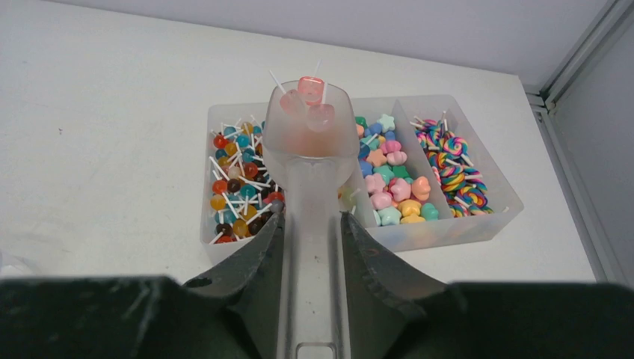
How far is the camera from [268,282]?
0.083 meters

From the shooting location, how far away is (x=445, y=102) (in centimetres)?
39.7

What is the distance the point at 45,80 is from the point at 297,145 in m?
0.506

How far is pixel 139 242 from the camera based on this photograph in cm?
31.7

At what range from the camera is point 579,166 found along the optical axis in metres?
0.437

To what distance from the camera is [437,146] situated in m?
0.382

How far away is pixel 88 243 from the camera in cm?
31.5

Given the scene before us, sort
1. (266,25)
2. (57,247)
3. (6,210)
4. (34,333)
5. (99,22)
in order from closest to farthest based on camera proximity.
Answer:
1. (34,333)
2. (57,247)
3. (6,210)
4. (266,25)
5. (99,22)

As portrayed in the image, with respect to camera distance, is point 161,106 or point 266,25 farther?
point 266,25

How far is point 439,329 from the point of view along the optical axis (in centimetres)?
3.6

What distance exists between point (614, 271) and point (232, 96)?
500 millimetres

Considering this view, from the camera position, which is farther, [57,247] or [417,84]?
[417,84]

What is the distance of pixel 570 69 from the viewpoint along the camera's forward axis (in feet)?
1.582

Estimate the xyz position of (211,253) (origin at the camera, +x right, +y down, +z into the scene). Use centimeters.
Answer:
(-9.4, 6.2, 28.5)

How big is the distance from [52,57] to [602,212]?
31.98 inches

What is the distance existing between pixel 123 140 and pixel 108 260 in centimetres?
16.9

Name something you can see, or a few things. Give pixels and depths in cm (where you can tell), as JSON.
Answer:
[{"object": "divided box", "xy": [487, 217], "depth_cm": 29.4}, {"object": "clear scoop", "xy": [310, 149]}]

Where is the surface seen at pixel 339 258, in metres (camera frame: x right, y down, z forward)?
(0.009, 0.030, 0.129)
